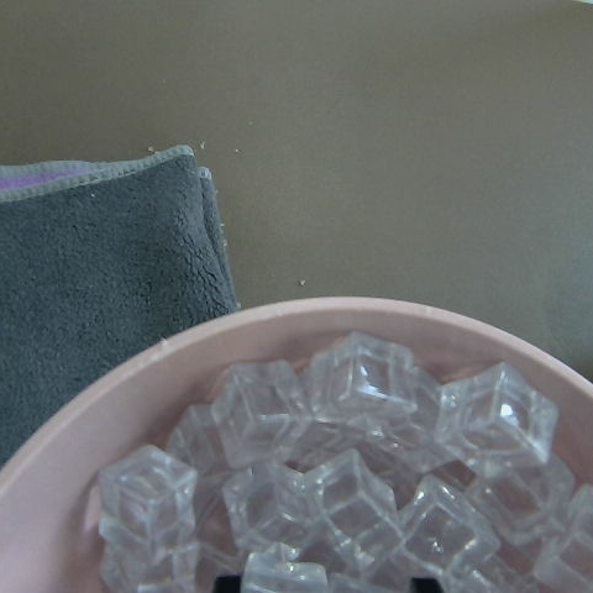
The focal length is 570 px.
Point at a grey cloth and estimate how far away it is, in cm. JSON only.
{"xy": [30, 289], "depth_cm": 22.1}
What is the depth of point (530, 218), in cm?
28.1
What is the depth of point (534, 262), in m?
0.27
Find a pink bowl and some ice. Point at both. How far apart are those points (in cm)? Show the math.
Pink bowl: pixel (26, 538), depth ~ 14.0 cm
Ice: pixel (260, 408), depth ~ 15.6 cm
Offset across the image ~ 6.4 cm
Depth offset = 15.6 - 14.0 = 1.6 cm
Straight-line distance = sqrt(offset across the image**2 + depth offset**2) = sqrt(6.4**2 + 1.6**2) = 6.6 cm
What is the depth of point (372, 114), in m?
0.28
